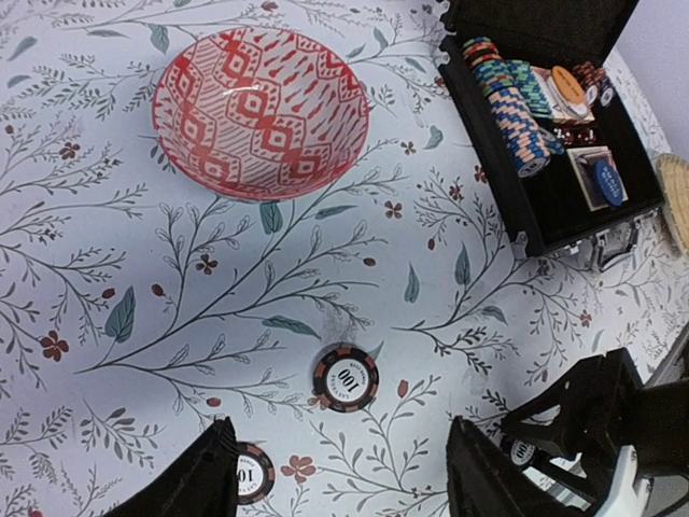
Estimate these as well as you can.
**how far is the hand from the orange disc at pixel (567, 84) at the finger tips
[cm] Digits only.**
39.5

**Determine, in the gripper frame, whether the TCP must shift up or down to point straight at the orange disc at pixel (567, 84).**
up

